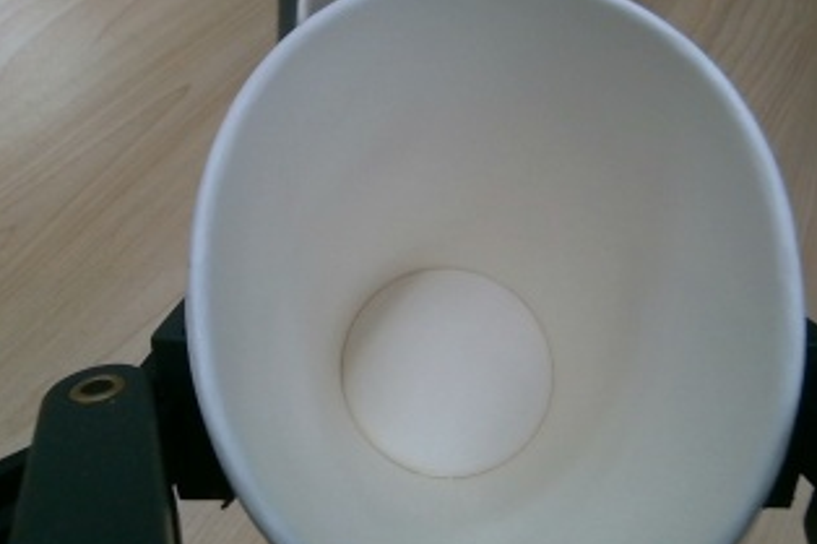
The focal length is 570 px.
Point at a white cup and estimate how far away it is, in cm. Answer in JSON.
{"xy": [498, 313], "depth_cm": 13.5}
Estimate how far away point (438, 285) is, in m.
0.14
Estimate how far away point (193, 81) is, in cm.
25.1
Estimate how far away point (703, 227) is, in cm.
8.0
